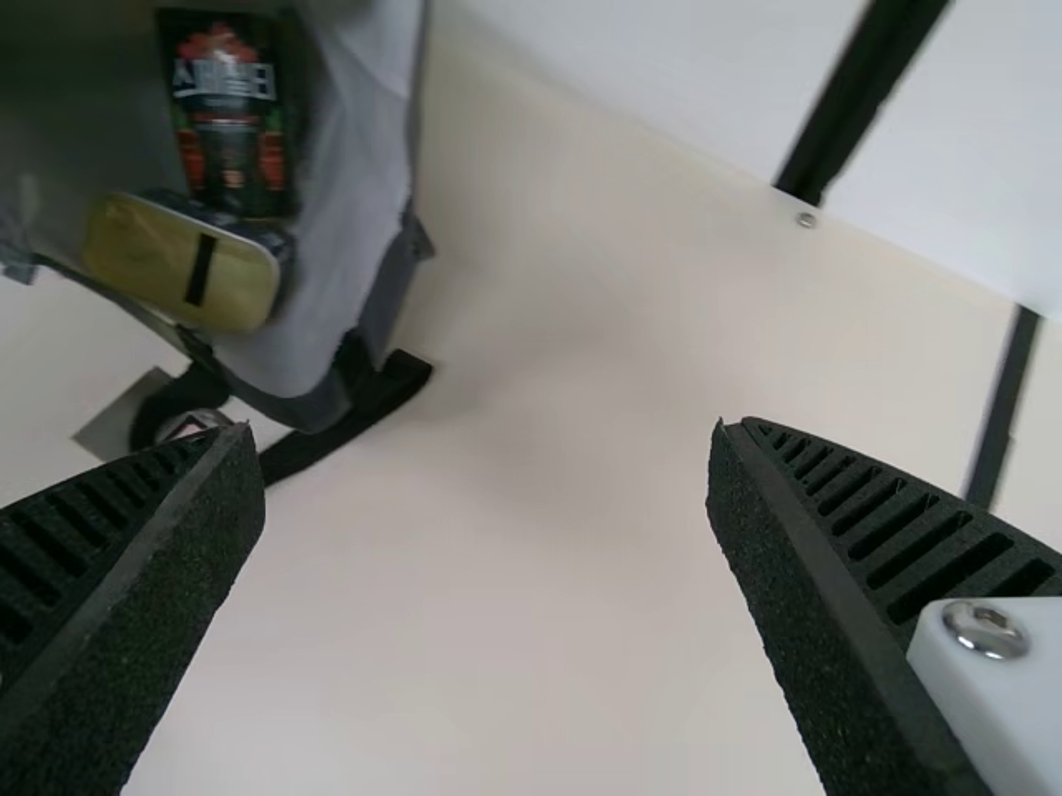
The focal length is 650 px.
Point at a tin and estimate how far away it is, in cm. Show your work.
Location: (183, 262)
Edge pixels: (87, 229), (281, 291)
Size in pixels = √((281 - 87)² + (291 - 229)²) = 204 px
Physical size ≈ 10.7 cm
Depth = focal length × physical size / size in pixels = 650 × 10.7 / 204 = 34.1 cm
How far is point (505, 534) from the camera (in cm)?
35.9
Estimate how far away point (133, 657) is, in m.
0.074
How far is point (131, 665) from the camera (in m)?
0.074
